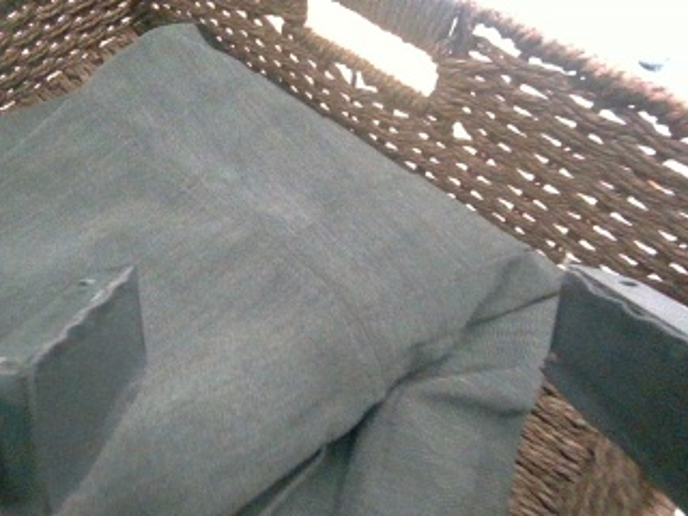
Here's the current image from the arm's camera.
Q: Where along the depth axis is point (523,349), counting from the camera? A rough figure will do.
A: 0.19 m
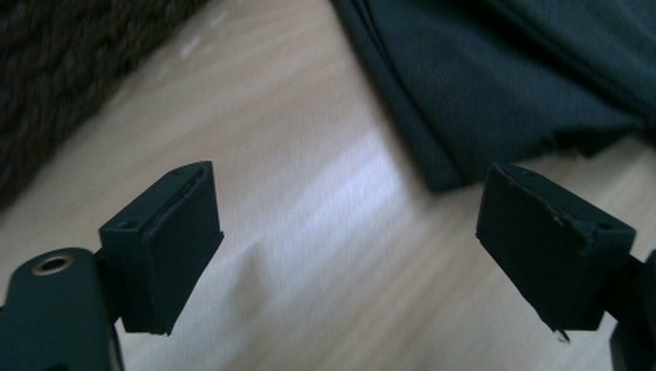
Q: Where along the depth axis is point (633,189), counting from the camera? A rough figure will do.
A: 0.15 m
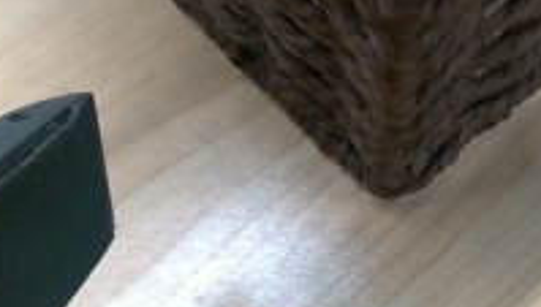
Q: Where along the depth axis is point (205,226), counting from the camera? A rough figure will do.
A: 0.15 m
